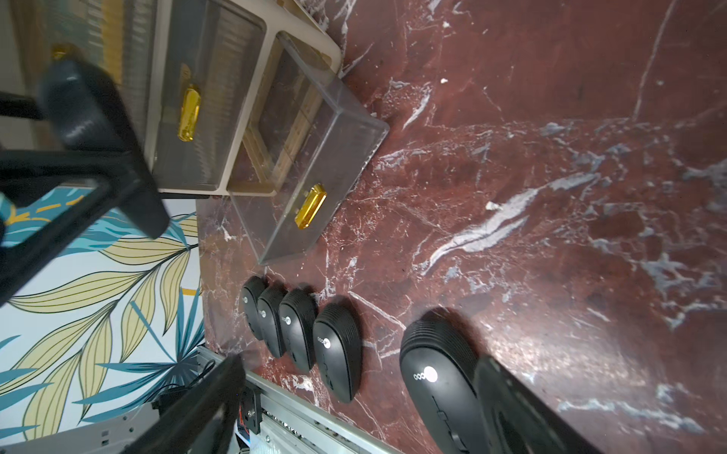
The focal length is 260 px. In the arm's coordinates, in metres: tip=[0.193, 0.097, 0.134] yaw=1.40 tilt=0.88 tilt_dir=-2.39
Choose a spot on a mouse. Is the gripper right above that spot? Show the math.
Mouse: at (253, 287)
Spot straight below the gripper: (480, 300)
Offset right in the image: about -0.338 m
Offset up in the image: about -0.042 m, after correcting for the viewing angle (in raw pixels, the point is above the landing spot)
Image right, in the arm's axes = (cos(yaw), sin(yaw)) = (cos(1.40), sin(1.40)) = (0.170, 0.985)
Image up, in the arm's axes = (-sin(yaw), cos(yaw)) = (-0.985, 0.170)
Move = offset right * image right + offset up * image up = -0.338 * (0.170, 0.985) + (-0.042) * (-0.985, 0.170) = (-0.016, -0.340) m
Goal = tip + move = (0.193, 0.097) + (-0.016, -0.340) = (0.177, -0.243) m
Length of the move = sqrt((-0.016)^2 + (-0.340)^2) = 0.340 m
Lined up (within 0.02 m)? 0.340 >= 0.02, so no
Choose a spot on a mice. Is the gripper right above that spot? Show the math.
Mice: at (337, 338)
Spot straight below the gripper: (480, 300)
Offset right in the image: about -0.130 m
Offset up in the image: about -0.056 m
Image right, in the arm's axes = (cos(yaw), sin(yaw)) = (cos(1.40), sin(1.40)) = (0.170, 0.985)
Image up, in the arm's axes = (-sin(yaw), cos(yaw)) = (-0.985, 0.170)
Move = offset right * image right + offset up * image up = -0.130 * (0.170, 0.985) + (-0.056) * (-0.985, 0.170) = (0.033, -0.138) m
Goal = tip + move = (0.193, 0.097) + (0.033, -0.138) = (0.226, -0.041) m
Length of the move = sqrt(0.033^2 + (-0.138)^2) = 0.142 m
Lined up (within 0.02 m)? 0.142 >= 0.02, so no
